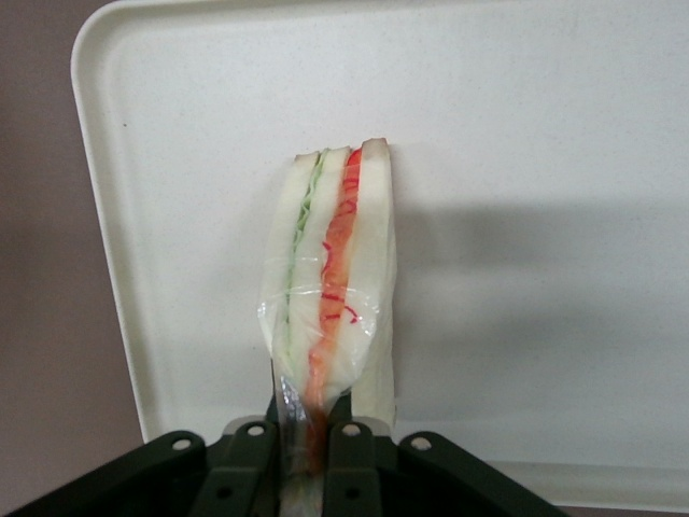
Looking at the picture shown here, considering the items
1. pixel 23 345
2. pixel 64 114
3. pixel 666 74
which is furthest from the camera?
pixel 23 345

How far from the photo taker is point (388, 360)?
17.7cm

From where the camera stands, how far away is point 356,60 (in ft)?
0.631

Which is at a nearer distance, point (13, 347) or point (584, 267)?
point (584, 267)

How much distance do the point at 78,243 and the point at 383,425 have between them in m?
0.207

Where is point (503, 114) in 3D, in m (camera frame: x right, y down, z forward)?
(0.072, -0.069, 0.191)

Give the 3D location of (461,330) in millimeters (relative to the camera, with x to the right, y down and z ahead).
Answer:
(60, 35, 221)

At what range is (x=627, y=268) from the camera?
0.665ft

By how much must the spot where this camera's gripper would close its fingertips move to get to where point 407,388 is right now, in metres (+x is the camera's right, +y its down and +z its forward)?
(0.046, 0.017, 0.070)

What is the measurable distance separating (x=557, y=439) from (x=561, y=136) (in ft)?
0.537

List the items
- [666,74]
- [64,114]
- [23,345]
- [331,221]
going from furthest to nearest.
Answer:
[23,345] → [64,114] → [666,74] → [331,221]

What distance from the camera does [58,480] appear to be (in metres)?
0.288

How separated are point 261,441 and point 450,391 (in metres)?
0.146

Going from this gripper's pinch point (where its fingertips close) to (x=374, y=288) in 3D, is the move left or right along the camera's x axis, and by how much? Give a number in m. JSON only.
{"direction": "right", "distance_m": 0.021}

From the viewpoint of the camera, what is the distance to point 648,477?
0.757ft

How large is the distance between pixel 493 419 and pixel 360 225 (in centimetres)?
15.0

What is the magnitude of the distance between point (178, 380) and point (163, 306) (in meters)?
0.048

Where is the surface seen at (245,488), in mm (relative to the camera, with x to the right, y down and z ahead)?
(-21, 47, 87)

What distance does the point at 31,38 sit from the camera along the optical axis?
209 mm

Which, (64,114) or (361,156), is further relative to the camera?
(64,114)

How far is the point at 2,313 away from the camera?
0.256 meters

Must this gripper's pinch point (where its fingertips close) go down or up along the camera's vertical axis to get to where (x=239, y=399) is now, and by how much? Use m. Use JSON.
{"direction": "down", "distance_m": 0.029}

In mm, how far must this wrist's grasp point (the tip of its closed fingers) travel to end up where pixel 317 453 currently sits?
42

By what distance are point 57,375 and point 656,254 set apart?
34.7cm

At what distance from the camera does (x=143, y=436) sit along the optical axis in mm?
256

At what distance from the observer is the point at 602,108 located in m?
0.185

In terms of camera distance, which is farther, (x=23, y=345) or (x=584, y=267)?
(x=23, y=345)
